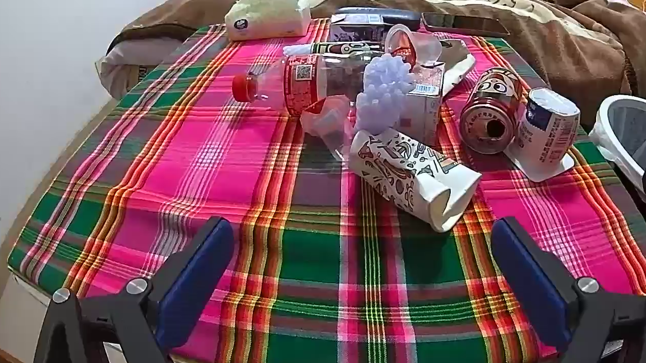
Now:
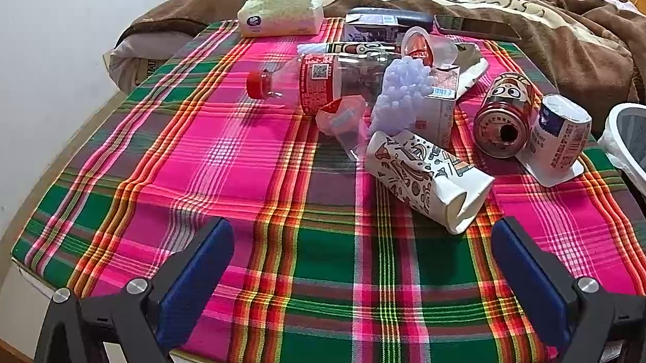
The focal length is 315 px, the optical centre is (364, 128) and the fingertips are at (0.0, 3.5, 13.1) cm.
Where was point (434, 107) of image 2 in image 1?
[418, 104]
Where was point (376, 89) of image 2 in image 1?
[360, 89]
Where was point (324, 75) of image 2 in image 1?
[308, 76]
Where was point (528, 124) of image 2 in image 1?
[516, 119]
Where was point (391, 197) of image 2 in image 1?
[376, 196]
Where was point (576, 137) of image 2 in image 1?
[564, 130]
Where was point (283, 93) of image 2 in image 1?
[269, 96]
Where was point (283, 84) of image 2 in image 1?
[269, 86]
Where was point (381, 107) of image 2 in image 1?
[361, 106]
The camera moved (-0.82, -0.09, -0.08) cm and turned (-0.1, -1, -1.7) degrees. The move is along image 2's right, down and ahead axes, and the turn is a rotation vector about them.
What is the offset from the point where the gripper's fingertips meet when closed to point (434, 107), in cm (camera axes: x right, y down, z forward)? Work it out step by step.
In image 1: (418, 104)
Lens distortion: small
Without the rotation = (418, 104) rotated by (0.1, 1, 1.7) degrees = (424, 105)
Shift in x = 424 − 434 = -10 px
Pixels from centre = 424 − 364 = 60 px
Depth = (focal length × move right − pixels from centre × move ahead) / shift = (315 × (-0.82) − 60 × (-0.08)) / (-10) = (-258.3 − (-4.8)) / (-10) = -253.5 / (-10) = 25.4 cm
Right of the camera = (x − centre x) × depth / focal length = (434 − 364) × 25.4 / 315 = 5.6 cm
Down from the camera = (y − centre y) × depth / focal length = (107 − 128) × 25.4 / 315 = -1.7 cm
Offset = (right, down, depth) − fingertips = (5.6, -1.7, 25.4) − (0.0, 3.5, 13.1) = (5.6, -5.2, 12.3) cm
Is that point where the fingertips would close? no
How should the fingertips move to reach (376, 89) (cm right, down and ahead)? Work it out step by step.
In image 1: (360, 89)
Lens distortion: small
Without the rotation = (360, 89) rotated by (0.1, 1, 1.7) degrees = (367, 88)
Shift in x = 367 − 376 = -9 px, too small to triangulate
Estimated depth ≈ 29.4 cm
Right of the camera = (x − centre x) × depth / focal length = (376 − 364) × 29.4 / 315 = 1.1 cm
Down from the camera = (y − centre y) × depth / focal length = (89 − 128) × 29.4 / 315 = -3.6 cm
Offset = (right, down, depth) − fingertips = (1.1, -3.6, 29.4) − (0.0, 3.5, 13.1) = (1.1, -7.1, 16.3) cm
Is that point where the fingertips would close? no
